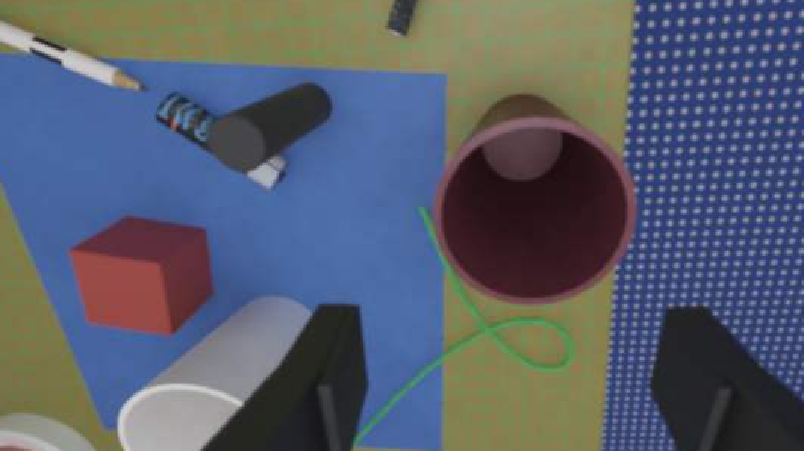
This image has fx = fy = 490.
Getting the TCP in line with the battery near x=196, y=130 takes 0.150 meters to the left and 0.011 meters up.
Getting the TCP in line with the cup near x=209, y=368 takes 0.137 meters to the left and 0.089 meters down.
Getting the TCP in line with the cylinder near x=268, y=126 takes 0.088 meters to the left and 0.027 meters up.
